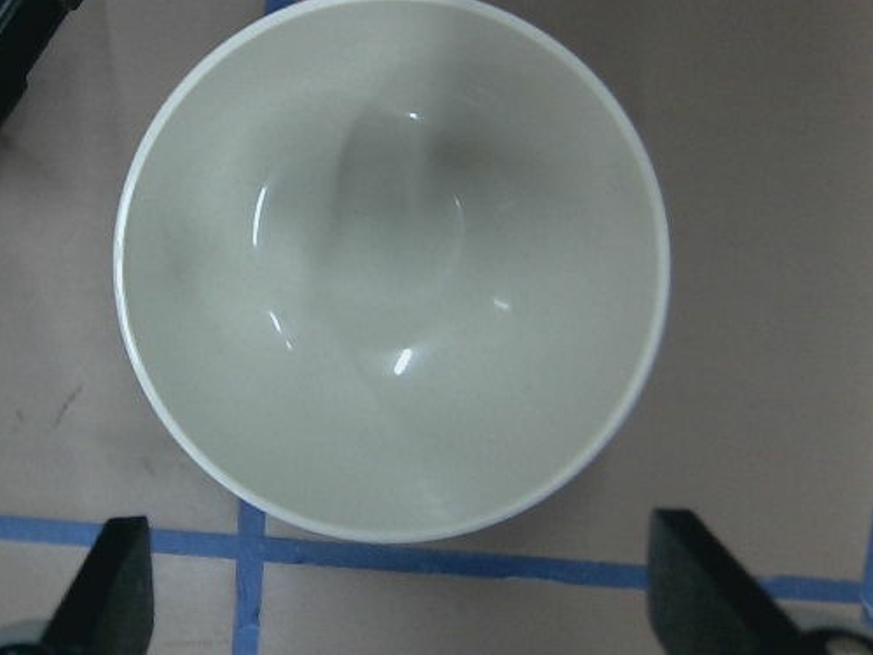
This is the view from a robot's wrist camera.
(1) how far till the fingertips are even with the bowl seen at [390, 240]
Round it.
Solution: 0.14 metres
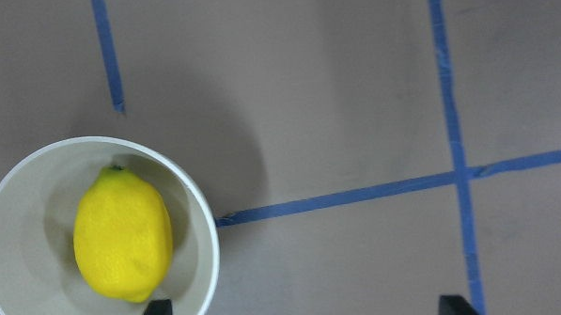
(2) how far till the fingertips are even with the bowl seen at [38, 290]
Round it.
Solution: 0.14 metres
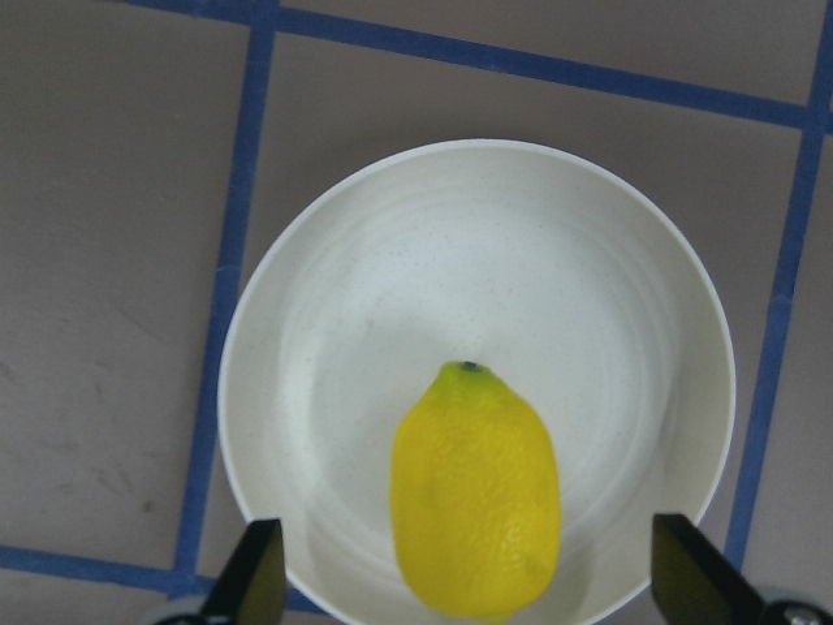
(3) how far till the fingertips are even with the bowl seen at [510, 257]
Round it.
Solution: 0.10 metres
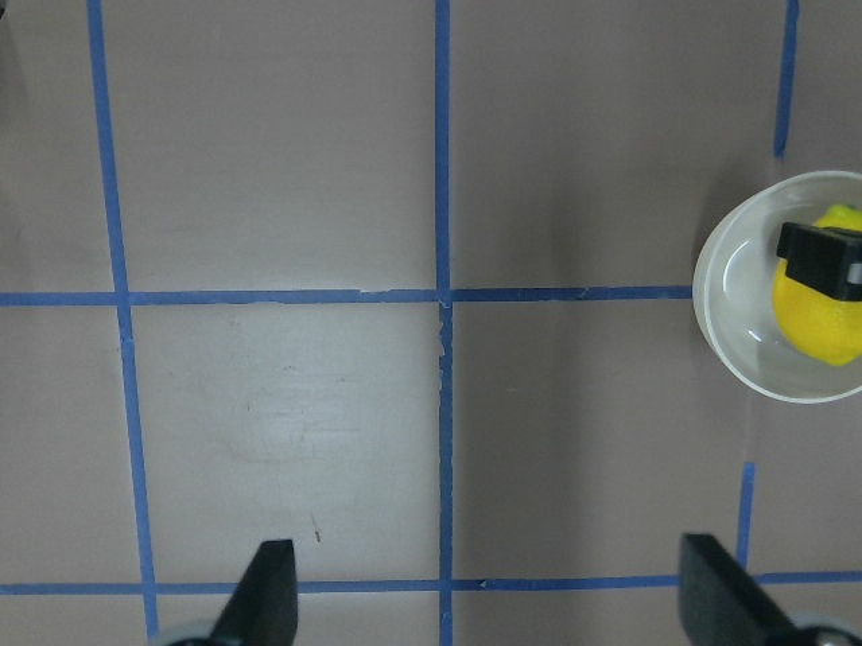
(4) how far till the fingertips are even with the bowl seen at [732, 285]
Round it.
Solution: 0.31 metres
